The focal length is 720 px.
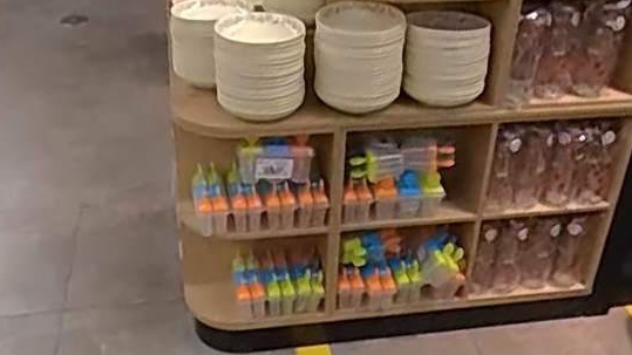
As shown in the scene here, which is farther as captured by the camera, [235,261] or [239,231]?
[235,261]

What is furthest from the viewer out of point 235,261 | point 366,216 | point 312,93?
point 235,261

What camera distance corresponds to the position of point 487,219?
2.13m

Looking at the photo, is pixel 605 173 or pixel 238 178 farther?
pixel 605 173

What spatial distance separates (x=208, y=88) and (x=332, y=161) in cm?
39.1

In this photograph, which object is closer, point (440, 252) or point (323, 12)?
point (323, 12)

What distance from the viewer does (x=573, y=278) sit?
2.35 m

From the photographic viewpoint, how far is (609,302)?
2424 mm

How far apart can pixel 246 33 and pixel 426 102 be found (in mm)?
501

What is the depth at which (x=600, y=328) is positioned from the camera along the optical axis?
2323mm

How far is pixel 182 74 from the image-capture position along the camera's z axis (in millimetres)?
1986

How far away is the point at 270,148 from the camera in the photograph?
190.3 centimetres

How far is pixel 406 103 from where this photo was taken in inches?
75.05

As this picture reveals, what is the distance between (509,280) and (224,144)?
103.3 cm

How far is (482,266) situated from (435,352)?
303 mm

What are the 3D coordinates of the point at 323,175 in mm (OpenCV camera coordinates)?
(19, -6, 1959)

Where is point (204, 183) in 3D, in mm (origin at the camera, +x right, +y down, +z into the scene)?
(-308, 16, 1980)

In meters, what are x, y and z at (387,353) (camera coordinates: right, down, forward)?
(0.221, 0.544, 2.221)

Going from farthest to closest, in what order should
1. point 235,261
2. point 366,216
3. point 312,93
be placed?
1. point 235,261
2. point 366,216
3. point 312,93

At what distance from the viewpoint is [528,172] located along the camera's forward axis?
6.865 ft

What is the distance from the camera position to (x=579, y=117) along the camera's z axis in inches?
79.23

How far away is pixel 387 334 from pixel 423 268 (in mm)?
274

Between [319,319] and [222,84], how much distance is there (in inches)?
31.32
